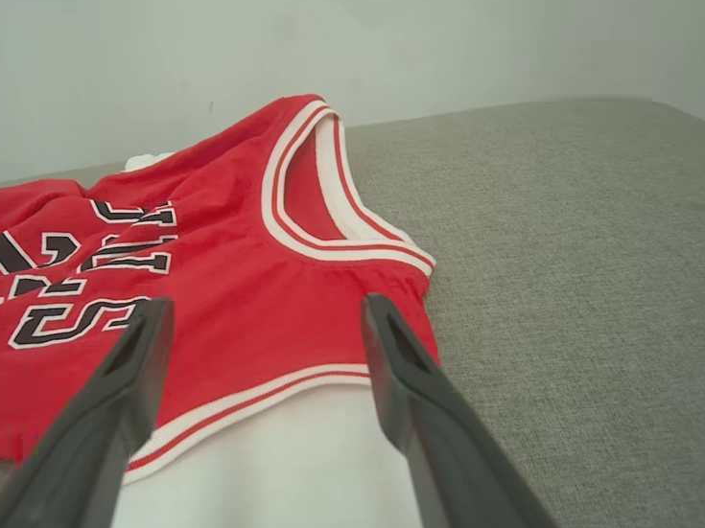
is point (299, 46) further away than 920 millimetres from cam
No
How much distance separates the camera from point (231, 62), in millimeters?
It's 534 millimetres away.
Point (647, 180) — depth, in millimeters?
It's about 318 millimetres away.
